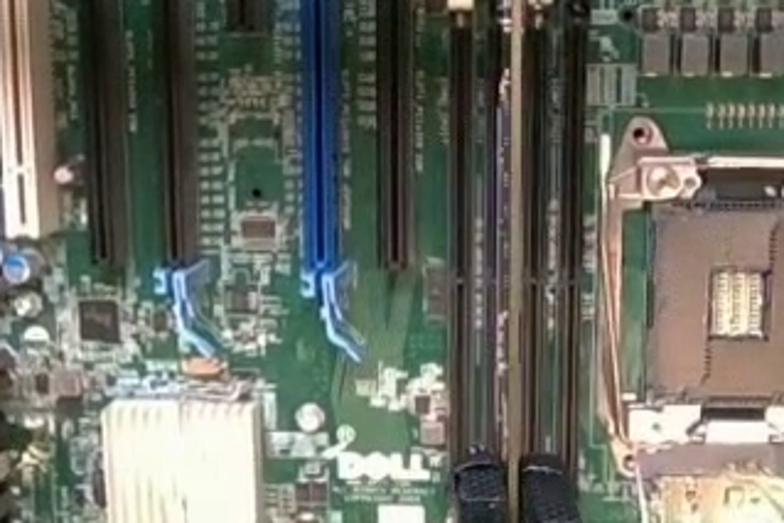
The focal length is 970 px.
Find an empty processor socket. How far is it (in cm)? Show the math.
Location: (731, 295)
Edges: (742, 155), (742, 462)
Apparent span = 462 − 155 = 307 px
True span ≈ 8.5 cm
Depth = focal length × true span ÷ apparent span = 970 × 8.5 ÷ 307 = 26.9 cm
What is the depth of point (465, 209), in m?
0.27
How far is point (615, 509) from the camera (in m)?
0.28
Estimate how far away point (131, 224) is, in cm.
27.5
